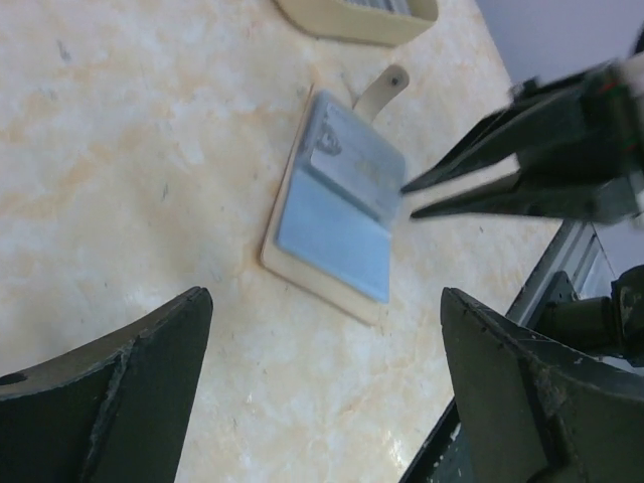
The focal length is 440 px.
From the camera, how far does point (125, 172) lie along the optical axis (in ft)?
0.71

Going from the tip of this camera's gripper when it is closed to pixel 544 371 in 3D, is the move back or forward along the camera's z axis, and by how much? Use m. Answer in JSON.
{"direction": "back", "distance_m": 0.070}

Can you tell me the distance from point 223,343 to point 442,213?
0.15 m

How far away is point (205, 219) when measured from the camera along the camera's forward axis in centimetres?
24.0

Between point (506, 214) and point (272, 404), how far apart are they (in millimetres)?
168

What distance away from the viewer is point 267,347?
0.804 ft

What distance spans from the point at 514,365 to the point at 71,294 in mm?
177

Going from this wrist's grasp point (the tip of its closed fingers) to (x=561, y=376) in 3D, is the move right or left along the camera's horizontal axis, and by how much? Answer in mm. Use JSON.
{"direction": "right", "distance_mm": 41}

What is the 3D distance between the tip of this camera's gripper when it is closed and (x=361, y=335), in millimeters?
157

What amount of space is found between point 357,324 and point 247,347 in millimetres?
89

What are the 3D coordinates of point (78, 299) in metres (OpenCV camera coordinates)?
(-0.106, 0.025, 0.188)

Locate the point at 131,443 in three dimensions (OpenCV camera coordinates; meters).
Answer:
(-0.040, 0.042, 0.090)

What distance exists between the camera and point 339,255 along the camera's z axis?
284 mm

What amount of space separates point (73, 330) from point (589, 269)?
681mm

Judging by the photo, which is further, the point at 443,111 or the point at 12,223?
the point at 443,111

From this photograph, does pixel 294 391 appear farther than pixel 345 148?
No

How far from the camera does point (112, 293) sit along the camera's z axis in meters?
0.20

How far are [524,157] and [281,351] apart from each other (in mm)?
173

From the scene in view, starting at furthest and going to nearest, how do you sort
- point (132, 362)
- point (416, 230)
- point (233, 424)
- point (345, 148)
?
point (416, 230)
point (345, 148)
point (233, 424)
point (132, 362)

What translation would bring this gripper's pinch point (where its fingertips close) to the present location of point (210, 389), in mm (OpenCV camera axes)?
(-56, 55, 68)

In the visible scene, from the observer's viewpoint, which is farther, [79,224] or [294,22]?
[294,22]

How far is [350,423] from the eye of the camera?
0.888 ft

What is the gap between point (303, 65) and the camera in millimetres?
328

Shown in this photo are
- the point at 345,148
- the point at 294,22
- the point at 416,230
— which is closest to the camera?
the point at 345,148

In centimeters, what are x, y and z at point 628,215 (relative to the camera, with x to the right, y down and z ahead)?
(14.2, -1.2, 19.9)

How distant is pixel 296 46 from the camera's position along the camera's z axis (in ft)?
1.08

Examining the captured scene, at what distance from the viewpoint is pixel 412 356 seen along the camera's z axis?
32.7cm
